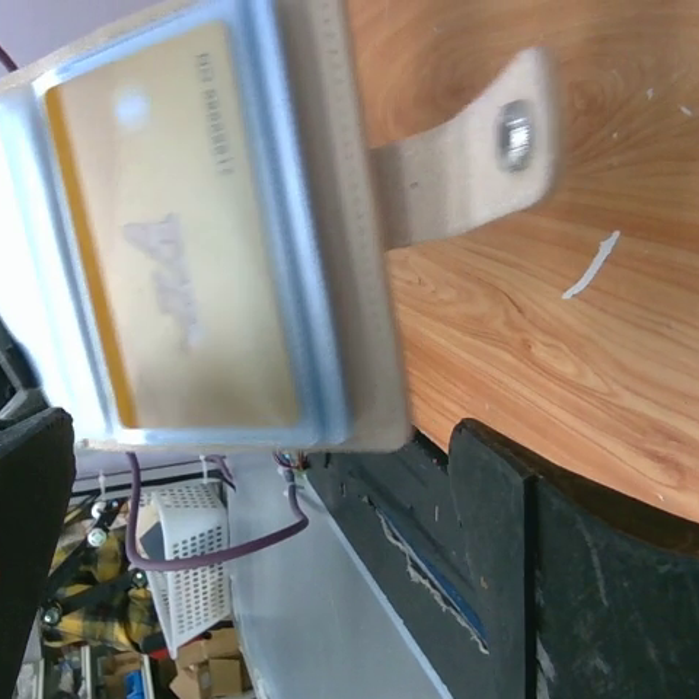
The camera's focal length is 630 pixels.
Could you check if the beige card holder @ (409, 192) is to the left or right of the gold card in this image?

right

Is a 1.8 cm forward movement of the gripper going to undershoot the gold card with the fingertips?

Yes.

